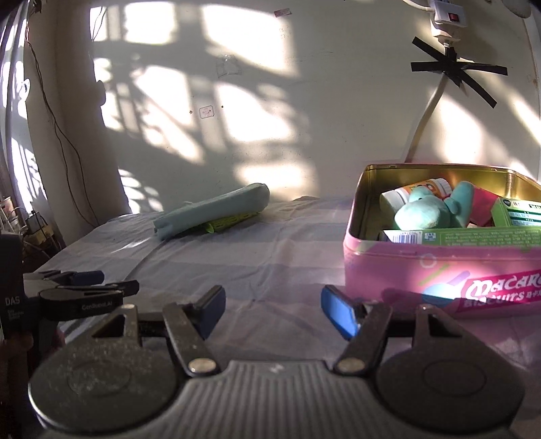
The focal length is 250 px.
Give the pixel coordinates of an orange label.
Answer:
(429, 185)

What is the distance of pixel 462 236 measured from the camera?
0.554 feet

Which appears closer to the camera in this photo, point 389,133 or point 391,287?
point 391,287

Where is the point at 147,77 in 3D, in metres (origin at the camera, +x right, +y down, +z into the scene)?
(-0.306, -0.367, 0.454)

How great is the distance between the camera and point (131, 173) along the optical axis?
59.6cm

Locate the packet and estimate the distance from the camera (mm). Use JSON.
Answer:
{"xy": [233, 221], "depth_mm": 432}

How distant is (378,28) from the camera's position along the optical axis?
0.314m

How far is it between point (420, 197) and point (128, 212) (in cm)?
73.9

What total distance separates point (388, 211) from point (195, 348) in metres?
0.309

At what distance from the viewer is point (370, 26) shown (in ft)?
1.037

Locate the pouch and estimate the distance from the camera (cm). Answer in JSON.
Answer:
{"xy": [213, 209], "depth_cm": 39.9}

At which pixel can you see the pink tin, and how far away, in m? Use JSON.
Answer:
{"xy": [440, 270], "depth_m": 0.153}

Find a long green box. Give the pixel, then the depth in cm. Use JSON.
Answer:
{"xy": [473, 236], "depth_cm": 16.1}

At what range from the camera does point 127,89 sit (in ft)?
1.563

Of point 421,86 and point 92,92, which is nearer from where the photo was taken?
point 421,86

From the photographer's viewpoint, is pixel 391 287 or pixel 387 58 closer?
pixel 391 287

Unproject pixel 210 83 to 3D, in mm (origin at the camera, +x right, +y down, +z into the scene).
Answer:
(-138, -307, 439)

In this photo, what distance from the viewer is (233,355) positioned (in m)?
0.186

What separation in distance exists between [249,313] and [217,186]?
0.387 m

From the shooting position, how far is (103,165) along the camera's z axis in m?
0.607

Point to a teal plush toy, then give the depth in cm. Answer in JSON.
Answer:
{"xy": [429, 211], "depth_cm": 22.0}

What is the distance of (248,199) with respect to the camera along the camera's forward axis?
399 millimetres

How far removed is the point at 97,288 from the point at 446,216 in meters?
0.361
